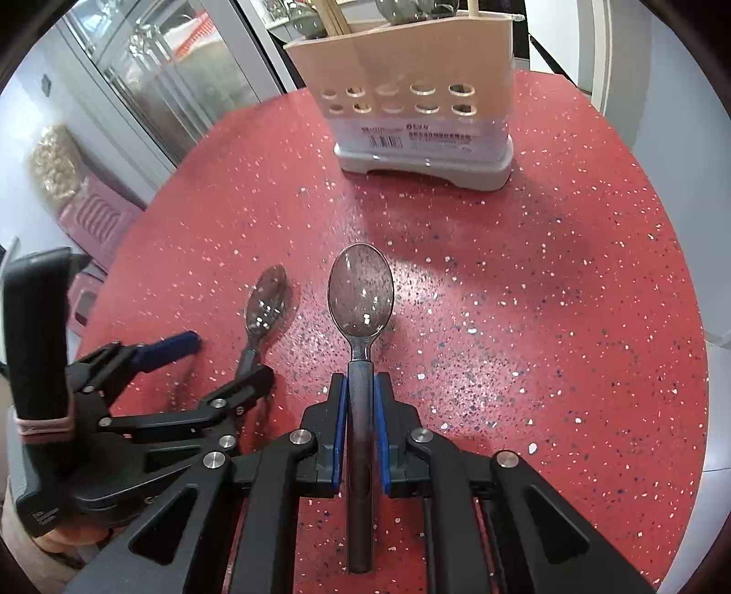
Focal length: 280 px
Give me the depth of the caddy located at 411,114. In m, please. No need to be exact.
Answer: 0.15
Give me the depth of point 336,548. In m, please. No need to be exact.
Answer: 0.11
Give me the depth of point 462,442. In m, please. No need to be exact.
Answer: 0.12
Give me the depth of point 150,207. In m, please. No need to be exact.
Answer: 0.40
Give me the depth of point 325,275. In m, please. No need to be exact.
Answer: 0.19
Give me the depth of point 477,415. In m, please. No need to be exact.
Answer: 0.12
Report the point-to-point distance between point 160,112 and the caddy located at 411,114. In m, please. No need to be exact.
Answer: 0.96
